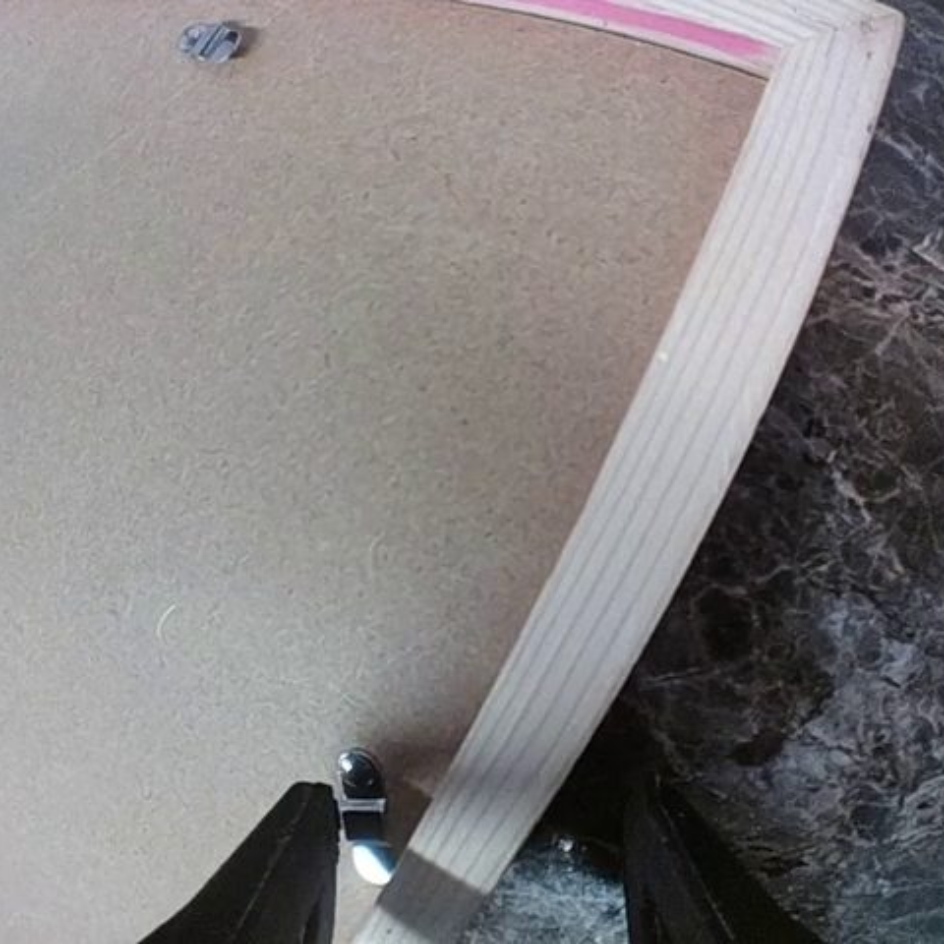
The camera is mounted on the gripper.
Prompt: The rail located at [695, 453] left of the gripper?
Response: No

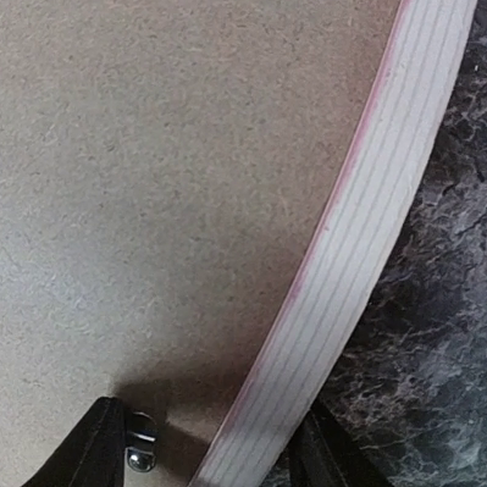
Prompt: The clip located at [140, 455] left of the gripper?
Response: Yes

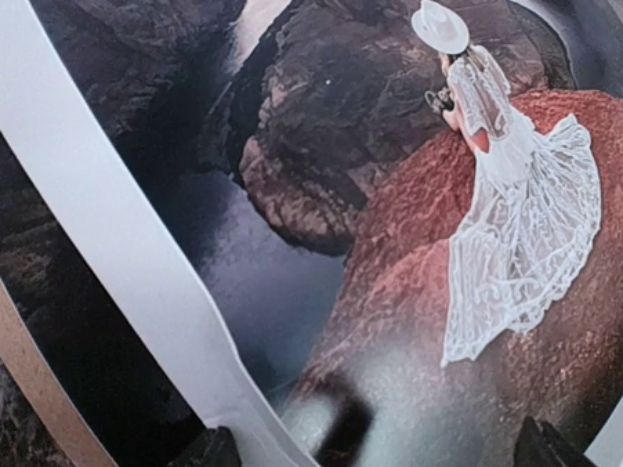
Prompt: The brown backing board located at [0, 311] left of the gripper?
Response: Yes

